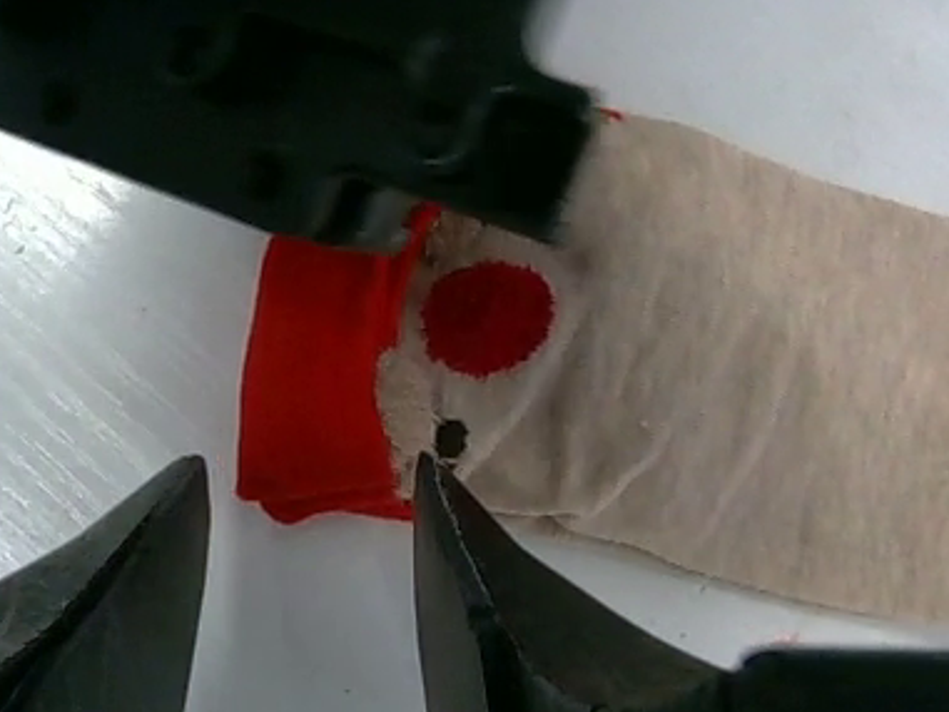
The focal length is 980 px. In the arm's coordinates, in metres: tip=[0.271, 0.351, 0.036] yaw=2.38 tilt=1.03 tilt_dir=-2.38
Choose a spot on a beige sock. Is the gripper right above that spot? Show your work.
Beige sock: pixel (805, 389)
Spot straight below the gripper: (301, 490)
Offset right in the image ~ 0.096 m
Offset up in the image ~ 0.020 m
Image right, in the arm's axes = (cos(yaw), sin(yaw)) = (cos(2.38), sin(2.38)) = (-0.724, 0.690)
Image up, in the arm's axes = (-sin(yaw), cos(yaw)) = (-0.690, -0.724)
Move = offset right * image right + offset up * image up = 0.096 * (-0.724, 0.690) + 0.020 * (-0.690, -0.724) = (-0.083, 0.052) m
New position = tip + move = (0.271, 0.351) + (-0.083, 0.052) = (0.188, 0.403) m
Distance to move = sqrt((-0.083)**2 + 0.052**2) = 0.098 m
Lined up (within 0.02 m)? 0.098 >= 0.02, so no
